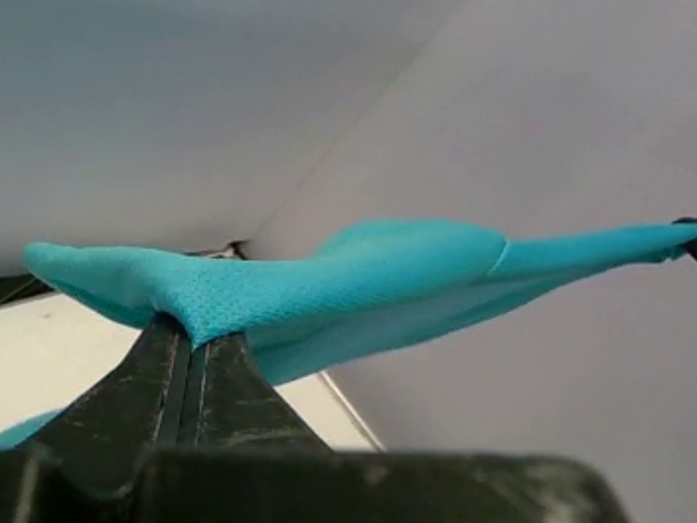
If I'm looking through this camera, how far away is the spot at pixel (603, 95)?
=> Maybe 86.4 cm.
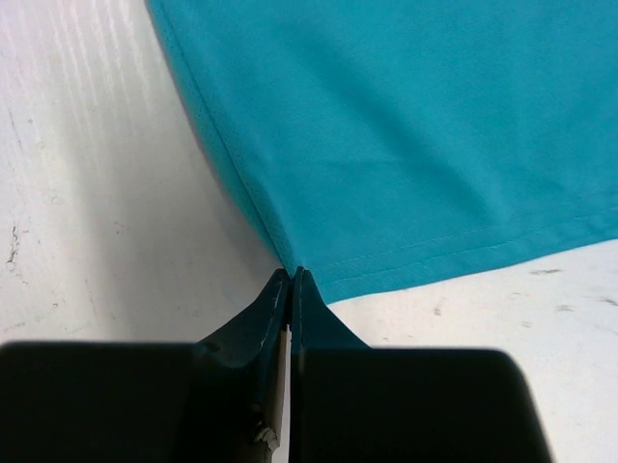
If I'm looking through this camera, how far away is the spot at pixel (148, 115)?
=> Maybe 13.7 cm.
